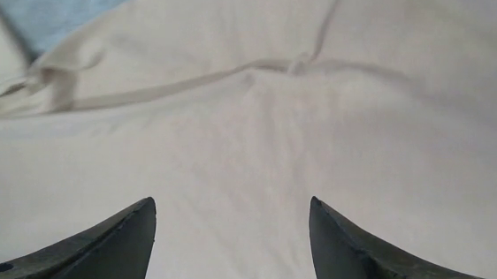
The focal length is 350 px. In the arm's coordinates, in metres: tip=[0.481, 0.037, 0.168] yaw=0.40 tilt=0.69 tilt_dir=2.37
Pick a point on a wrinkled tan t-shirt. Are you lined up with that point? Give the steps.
Wrinkled tan t-shirt: pixel (264, 81)
Where the gripper would land if lowered straight down: (295, 141)
Offset right in the picture ≈ -0.026 m
Offset up in the picture ≈ 0.048 m
Picture right, in the arm's axes = (cos(yaw), sin(yaw)) = (cos(0.40), sin(0.40)) = (0.921, 0.389)
Picture up, in the arm's axes = (-sin(yaw), cos(yaw)) = (-0.389, 0.921)
Move = offset right · picture right + offset up · picture up = -0.026 · (0.921, 0.389) + 0.048 · (-0.389, 0.921) = (-0.043, 0.034) m
Target = tip + move = (0.481, 0.037) + (-0.043, 0.034) = (0.438, 0.071) m
Distance to move = √((-0.043)² + 0.034²) = 0.055 m
Lined up (within 0.02 m)? 0.055 ≥ 0.02, so no
